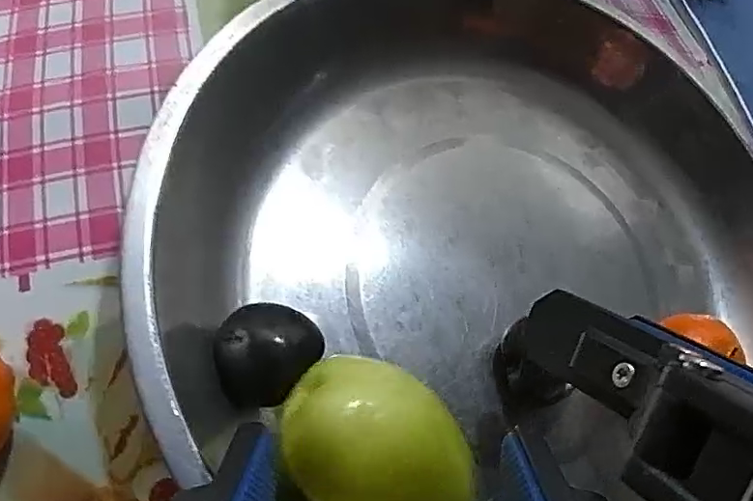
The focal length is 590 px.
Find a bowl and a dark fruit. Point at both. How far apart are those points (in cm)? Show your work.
Bowl: at (407, 148), depth ≈ 19.7 cm
Dark fruit: at (267, 344), depth ≈ 14.2 cm
Difference in the image plane ≈ 7.1 cm
Depth difference = 19.7 - 14.2 = 5.5 cm
Straight-line distance = √(difference in the image plane² + depth difference²) = √(7.1² + 5.5²) = 9.0 cm
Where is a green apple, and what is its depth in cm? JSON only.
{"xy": [374, 448], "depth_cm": 12.5}
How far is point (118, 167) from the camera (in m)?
0.168
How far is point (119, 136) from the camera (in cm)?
17.1
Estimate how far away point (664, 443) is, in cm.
6.8
